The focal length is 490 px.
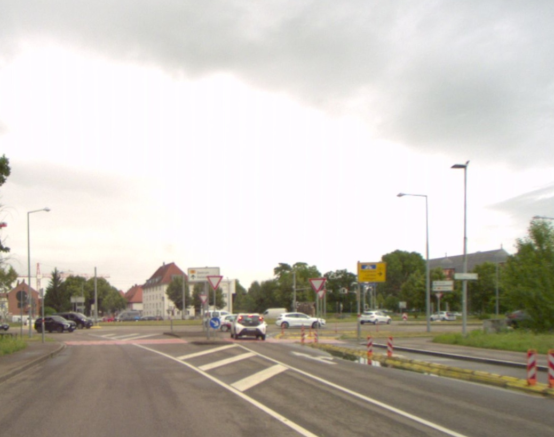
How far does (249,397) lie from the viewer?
911 cm

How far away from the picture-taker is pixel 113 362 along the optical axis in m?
16.0

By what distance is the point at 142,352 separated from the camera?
62.6 ft

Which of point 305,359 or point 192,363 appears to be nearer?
point 192,363

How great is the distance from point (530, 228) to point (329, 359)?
1868cm

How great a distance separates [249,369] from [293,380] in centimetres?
233

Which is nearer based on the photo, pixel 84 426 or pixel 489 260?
pixel 84 426

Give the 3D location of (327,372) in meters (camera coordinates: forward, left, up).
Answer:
(13.13, -1.23, -4.02)

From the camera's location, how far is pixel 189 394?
920 centimetres

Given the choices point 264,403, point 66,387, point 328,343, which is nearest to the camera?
point 264,403

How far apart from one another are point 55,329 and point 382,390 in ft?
129

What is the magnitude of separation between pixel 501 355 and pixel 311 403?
11.7m

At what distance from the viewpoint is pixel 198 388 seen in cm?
992

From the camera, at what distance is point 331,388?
1025 centimetres

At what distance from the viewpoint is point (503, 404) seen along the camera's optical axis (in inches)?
405

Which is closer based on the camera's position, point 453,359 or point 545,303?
point 453,359

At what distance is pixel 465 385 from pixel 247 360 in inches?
247

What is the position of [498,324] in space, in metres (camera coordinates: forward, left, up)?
(29.40, -11.01, -5.87)

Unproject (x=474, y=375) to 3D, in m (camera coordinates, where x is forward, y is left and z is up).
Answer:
(12.91, -4.48, -3.85)

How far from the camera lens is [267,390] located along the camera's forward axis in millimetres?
9775

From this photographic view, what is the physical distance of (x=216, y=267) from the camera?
28.1m

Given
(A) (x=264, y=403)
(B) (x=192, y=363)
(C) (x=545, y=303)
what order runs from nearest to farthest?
(A) (x=264, y=403) < (B) (x=192, y=363) < (C) (x=545, y=303)

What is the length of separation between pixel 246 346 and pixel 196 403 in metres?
13.8
